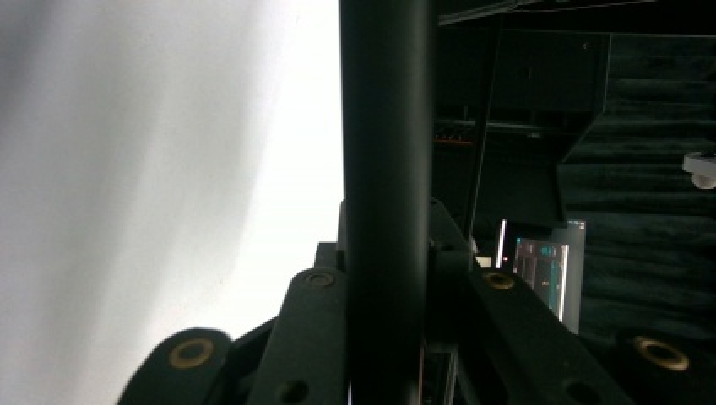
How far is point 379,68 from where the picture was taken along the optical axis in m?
0.05

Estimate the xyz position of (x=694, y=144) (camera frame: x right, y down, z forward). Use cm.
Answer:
(180.0, -30.7, 194.4)

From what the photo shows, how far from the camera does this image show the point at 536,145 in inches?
78.62

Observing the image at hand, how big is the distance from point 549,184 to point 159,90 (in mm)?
2004

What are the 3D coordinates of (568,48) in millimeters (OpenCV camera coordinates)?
(874, -638, 1509)

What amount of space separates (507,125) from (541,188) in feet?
1.26

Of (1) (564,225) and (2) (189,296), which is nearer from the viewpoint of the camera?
(2) (189,296)

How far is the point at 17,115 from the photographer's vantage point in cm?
9.0

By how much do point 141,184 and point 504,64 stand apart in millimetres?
1704

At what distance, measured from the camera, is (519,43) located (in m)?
1.55

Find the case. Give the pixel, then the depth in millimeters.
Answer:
(387, 152), 53 millimeters

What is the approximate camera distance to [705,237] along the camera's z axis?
1.91 m

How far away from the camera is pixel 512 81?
155.9 cm

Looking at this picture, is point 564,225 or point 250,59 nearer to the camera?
point 250,59

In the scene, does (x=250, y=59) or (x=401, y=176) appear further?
(x=250, y=59)

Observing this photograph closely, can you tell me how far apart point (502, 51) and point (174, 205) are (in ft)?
5.60

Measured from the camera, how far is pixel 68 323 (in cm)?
10.7

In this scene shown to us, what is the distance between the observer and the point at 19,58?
88mm
